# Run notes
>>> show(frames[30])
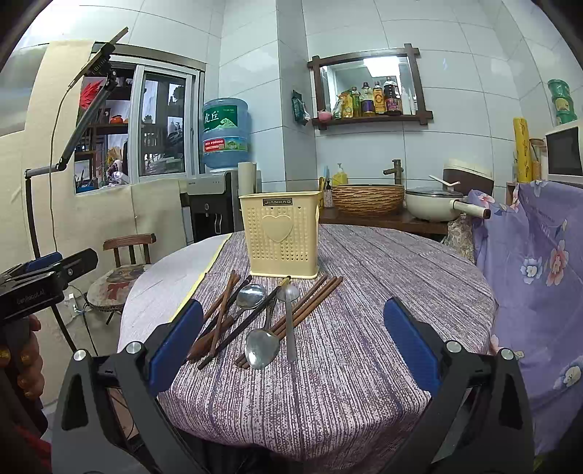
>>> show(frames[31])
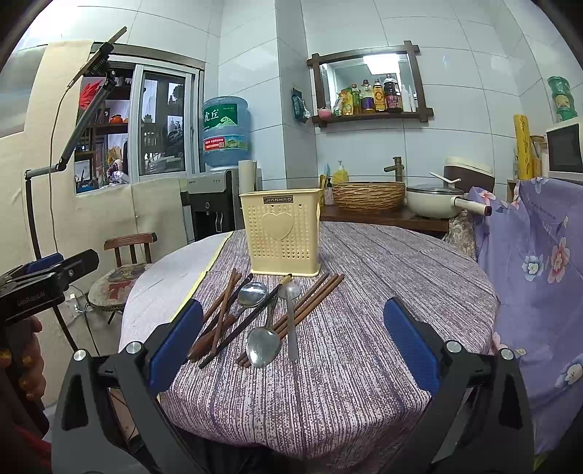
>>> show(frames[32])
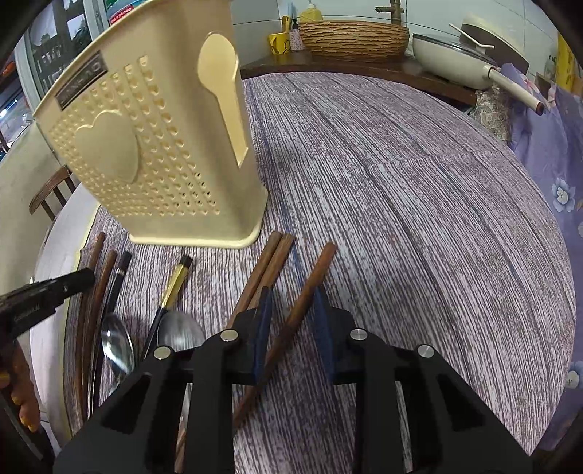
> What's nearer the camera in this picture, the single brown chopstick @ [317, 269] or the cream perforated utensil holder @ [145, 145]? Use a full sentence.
Weighing the single brown chopstick @ [317, 269] against the cream perforated utensil holder @ [145, 145] for camera distance, the nearer is the cream perforated utensil holder.
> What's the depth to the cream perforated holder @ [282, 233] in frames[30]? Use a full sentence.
The cream perforated holder @ [282, 233] in frames[30] is at a depth of 15.7 inches.
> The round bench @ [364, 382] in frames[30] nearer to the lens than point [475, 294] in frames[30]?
yes
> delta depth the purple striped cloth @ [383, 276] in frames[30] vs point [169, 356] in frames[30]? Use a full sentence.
The depth of the purple striped cloth @ [383, 276] in frames[30] exceeds that of point [169, 356] in frames[30] by 12.7 inches.
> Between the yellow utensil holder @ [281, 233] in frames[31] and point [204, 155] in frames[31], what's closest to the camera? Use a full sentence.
In the depth comparison of the yellow utensil holder @ [281, 233] in frames[31] and point [204, 155] in frames[31], the closer one is the yellow utensil holder @ [281, 233] in frames[31].
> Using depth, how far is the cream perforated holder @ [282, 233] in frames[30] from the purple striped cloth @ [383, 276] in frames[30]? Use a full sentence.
In the real scene, the cream perforated holder @ [282, 233] in frames[30] and the purple striped cloth @ [383, 276] in frames[30] are separated by 8.0 inches, point to point.
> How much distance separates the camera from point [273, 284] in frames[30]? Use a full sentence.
The camera sees point [273, 284] in frames[30] at a depth of 15.6 inches.
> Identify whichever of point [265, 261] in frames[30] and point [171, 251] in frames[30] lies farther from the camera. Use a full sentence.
Looking at point [265, 261] in frames[30] and point [171, 251] in frames[30], the one further back is point [171, 251] in frames[30].
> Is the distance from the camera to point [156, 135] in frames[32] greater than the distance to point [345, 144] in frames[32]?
no
